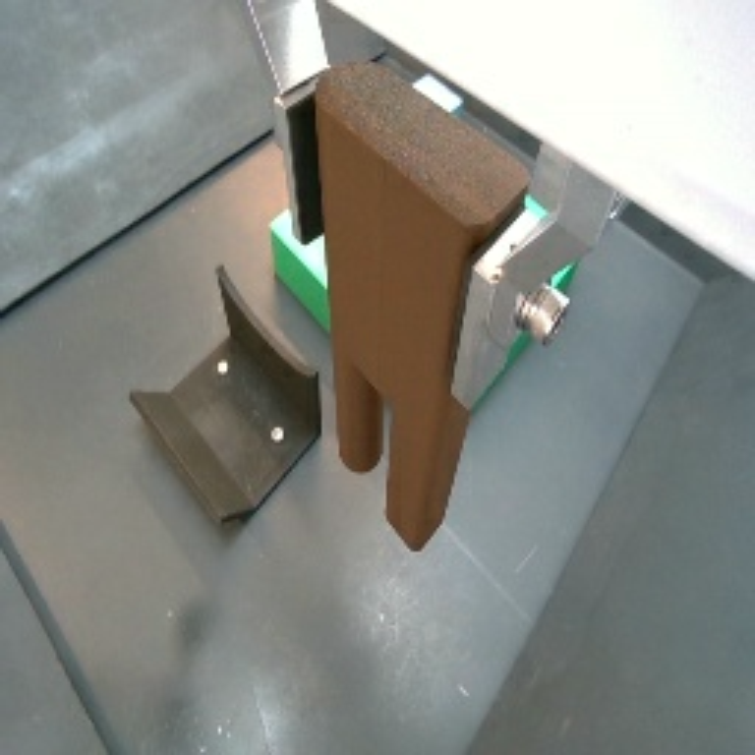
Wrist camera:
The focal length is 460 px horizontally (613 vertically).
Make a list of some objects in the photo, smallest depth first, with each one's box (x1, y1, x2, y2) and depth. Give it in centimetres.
- black curved bracket: [130, 268, 321, 522], 41.1 cm
- green block: [271, 198, 575, 378], 44.0 cm

